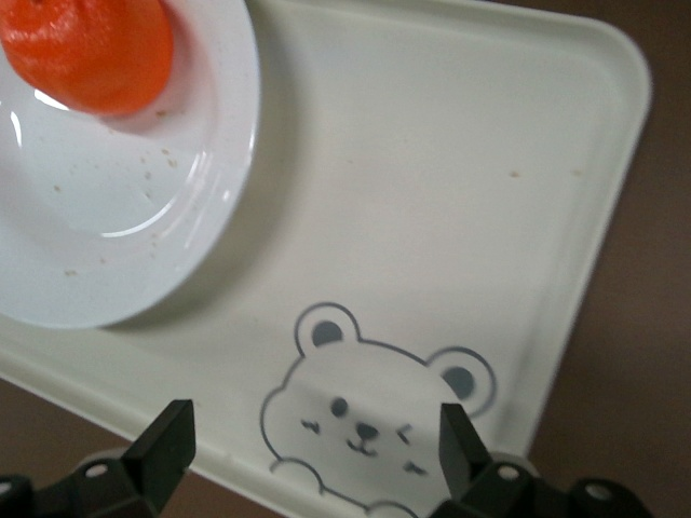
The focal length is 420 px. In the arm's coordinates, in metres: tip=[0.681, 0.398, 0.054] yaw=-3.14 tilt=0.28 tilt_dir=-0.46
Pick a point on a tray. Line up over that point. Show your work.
Tray: pixel (400, 267)
Where the gripper would land: (351, 377)
Gap right in the image ≈ 0.026 m
Gap up in the image ≈ 0.057 m
Image right, in the arm's axes = (cos(yaw), sin(yaw)) = (cos(-3.14), sin(-3.14)) = (-1.000, -0.002)
Image up, in the arm's axes = (-sin(yaw), cos(yaw)) = (0.002, -1.000)
Move = gap right * image right + gap up * image up = 0.026 * (-1.000, -0.002) + 0.057 * (0.002, -1.000) = (-0.026, -0.057) m
Target = tip + move = (0.681, 0.398) + (-0.026, -0.057) = (0.655, 0.341) m
Length of the move = sqrt((-0.026)^2 + (-0.057)^2) = 0.063 m
Lined up already (within 0.02 m)? 0.063 >= 0.02, so no
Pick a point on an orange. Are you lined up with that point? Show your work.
Orange: pixel (97, 54)
Where the gripper would land: (351, 377)
Gap right in the image ≈ -0.103 m
Gap up in the image ≈ 0.155 m
Image right, in the arm's axes = (cos(yaw), sin(yaw)) = (cos(-3.14), sin(-3.14)) = (-1.000, -0.002)
Image up, in the arm's axes = (-sin(yaw), cos(yaw)) = (0.002, -1.000)
Move = gap right * image right + gap up * image up = -0.103 * (-1.000, -0.002) + 0.155 * (0.002, -1.000) = (0.103, -0.155) m
Target = tip + move = (0.681, 0.398) + (0.103, -0.155) = (0.784, 0.243) m
Length of the move = sqrt(0.103^2 + (-0.155)^2) = 0.186 m
Lined up (within 0.02 m)? 0.186 >= 0.02, so no
